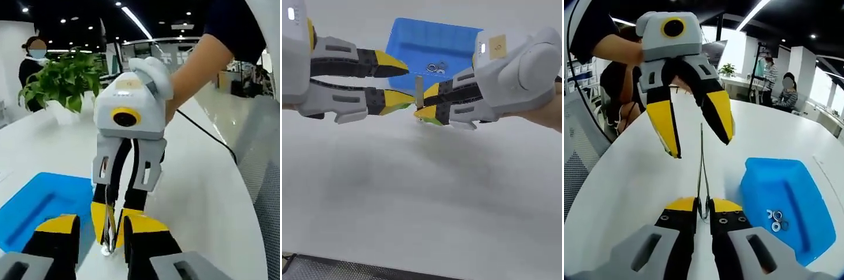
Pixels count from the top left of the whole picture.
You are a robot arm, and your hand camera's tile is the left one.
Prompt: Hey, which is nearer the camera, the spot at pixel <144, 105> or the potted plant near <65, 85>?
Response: the spot at pixel <144, 105>

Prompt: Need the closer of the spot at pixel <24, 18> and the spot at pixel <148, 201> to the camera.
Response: the spot at pixel <148, 201>

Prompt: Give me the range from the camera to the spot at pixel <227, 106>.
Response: approximately 388.7 cm

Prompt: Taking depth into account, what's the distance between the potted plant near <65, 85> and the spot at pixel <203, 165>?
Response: approximately 55.7 cm

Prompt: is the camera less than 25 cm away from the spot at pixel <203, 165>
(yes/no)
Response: no

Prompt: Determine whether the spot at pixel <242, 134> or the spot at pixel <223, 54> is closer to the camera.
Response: the spot at pixel <223, 54>

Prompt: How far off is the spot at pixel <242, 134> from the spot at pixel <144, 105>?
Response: approximately 34.4 cm

